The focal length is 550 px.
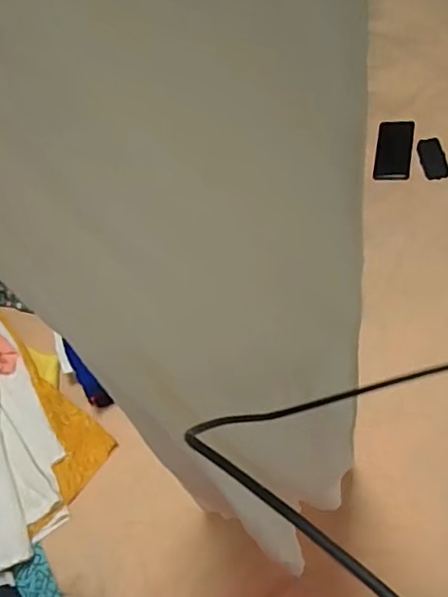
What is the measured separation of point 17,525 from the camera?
916 millimetres

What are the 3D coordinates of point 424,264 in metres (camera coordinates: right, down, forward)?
(0.392, -0.065, 1.056)

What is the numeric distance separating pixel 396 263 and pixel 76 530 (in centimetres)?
76.7

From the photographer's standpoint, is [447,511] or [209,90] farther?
[447,511]

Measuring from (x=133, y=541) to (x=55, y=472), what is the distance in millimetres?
193

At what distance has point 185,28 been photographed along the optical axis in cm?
28.4

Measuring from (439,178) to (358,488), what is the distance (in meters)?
0.715

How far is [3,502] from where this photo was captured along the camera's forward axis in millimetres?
935

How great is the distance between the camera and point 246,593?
2.672 ft

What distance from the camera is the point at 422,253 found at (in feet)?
3.503

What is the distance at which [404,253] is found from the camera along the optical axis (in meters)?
1.075

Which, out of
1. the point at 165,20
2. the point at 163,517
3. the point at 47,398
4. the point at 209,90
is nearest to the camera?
the point at 165,20

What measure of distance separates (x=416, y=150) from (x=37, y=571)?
114.4cm

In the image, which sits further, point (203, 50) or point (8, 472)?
point (8, 472)

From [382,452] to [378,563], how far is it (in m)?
0.178

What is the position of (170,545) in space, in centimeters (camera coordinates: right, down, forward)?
(-8.9, 40.9, 87.6)

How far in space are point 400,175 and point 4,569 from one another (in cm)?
109.1

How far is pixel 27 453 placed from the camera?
99.1cm

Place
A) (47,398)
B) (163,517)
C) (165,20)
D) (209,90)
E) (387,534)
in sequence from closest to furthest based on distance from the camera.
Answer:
(165,20)
(209,90)
(387,534)
(163,517)
(47,398)

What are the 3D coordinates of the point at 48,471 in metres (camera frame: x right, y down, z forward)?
(-0.310, 0.310, 0.981)

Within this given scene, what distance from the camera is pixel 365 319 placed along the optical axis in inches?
41.02

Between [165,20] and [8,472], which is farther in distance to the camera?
[8,472]

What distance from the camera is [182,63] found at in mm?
293
